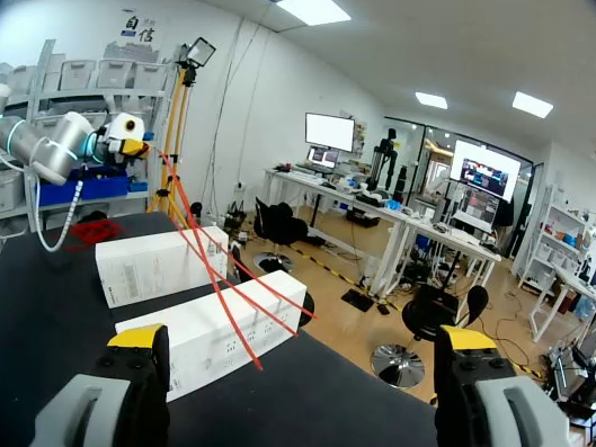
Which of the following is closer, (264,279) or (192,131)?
(264,279)

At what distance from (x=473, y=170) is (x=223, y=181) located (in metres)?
2.711

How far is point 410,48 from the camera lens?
211.4 cm

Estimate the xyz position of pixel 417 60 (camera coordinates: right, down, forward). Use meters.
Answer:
(1.594, -2.216, 2.345)

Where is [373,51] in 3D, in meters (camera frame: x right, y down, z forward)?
(1.031, -2.399, 2.541)

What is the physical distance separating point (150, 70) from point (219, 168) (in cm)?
152.3

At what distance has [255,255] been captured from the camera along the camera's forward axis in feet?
7.413

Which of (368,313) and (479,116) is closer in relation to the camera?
(368,313)

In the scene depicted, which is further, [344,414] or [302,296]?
[302,296]

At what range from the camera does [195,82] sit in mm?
2065

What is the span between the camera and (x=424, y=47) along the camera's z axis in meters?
1.949

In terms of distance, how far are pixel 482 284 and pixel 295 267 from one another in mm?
1613

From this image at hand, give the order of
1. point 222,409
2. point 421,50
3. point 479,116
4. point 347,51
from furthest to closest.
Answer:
point 479,116, point 347,51, point 421,50, point 222,409

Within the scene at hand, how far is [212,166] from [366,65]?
2899 mm

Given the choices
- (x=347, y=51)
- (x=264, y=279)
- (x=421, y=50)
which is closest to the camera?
(x=264, y=279)

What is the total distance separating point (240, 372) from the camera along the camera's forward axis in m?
0.297

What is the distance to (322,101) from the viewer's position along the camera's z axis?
11.990ft

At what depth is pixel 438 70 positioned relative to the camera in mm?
2358

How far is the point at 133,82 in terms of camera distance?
1.290 meters

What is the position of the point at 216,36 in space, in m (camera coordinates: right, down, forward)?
(-0.931, -2.127, 1.963)

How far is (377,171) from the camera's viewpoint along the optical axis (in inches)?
150.30

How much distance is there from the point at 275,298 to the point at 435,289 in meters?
2.263

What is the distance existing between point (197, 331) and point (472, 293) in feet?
4.290
